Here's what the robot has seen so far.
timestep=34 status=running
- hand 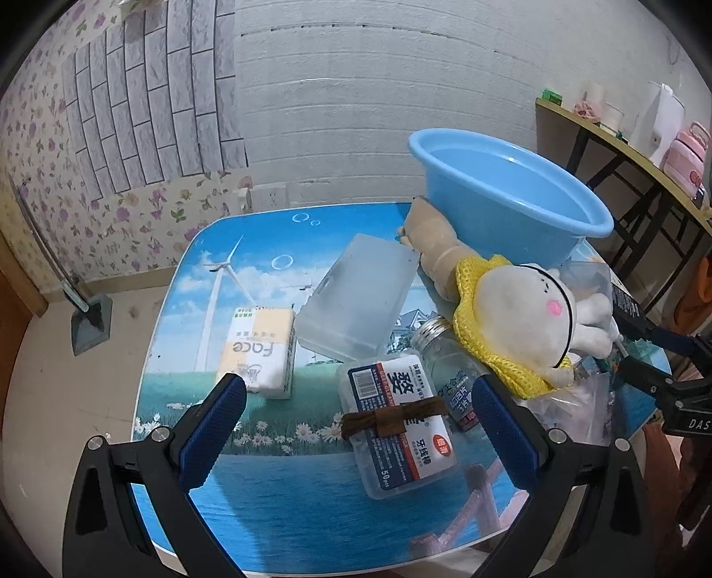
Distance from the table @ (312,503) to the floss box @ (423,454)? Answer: 3 inches
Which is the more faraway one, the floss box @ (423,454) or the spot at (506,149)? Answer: the spot at (506,149)
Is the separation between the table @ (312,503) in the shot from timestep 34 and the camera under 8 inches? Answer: yes
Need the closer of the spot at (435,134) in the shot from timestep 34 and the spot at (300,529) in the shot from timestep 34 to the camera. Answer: the spot at (300,529) in the shot from timestep 34
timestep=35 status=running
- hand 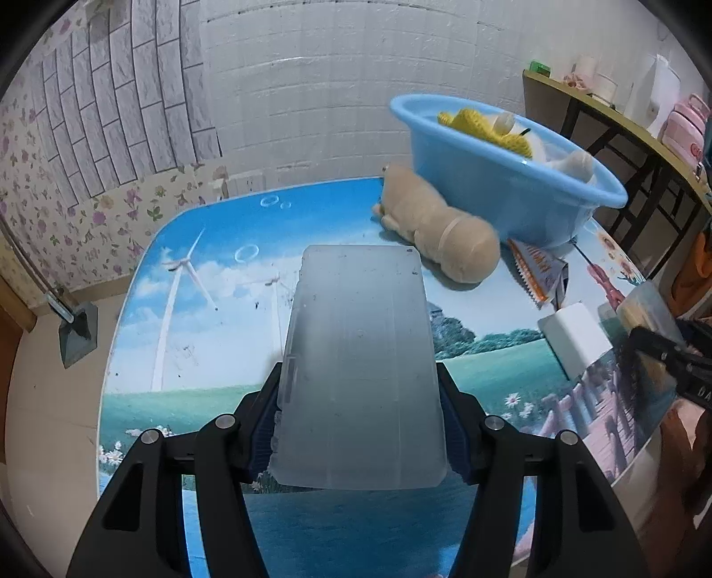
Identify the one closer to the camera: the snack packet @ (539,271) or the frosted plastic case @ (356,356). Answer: the frosted plastic case
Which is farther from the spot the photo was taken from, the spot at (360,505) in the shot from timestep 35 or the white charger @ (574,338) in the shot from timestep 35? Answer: the white charger @ (574,338) in the shot from timestep 35
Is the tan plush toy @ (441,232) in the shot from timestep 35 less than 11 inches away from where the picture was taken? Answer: yes
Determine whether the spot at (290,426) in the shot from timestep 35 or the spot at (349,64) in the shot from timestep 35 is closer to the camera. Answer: the spot at (290,426) in the shot from timestep 35
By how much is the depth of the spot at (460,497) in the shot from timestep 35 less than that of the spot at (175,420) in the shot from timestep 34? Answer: 2 inches
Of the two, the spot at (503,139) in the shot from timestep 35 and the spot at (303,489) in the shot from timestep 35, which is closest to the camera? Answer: the spot at (303,489) in the shot from timestep 35
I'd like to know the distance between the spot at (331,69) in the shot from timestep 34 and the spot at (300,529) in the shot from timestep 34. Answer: 31 inches
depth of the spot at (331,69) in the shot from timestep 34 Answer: 20 inches
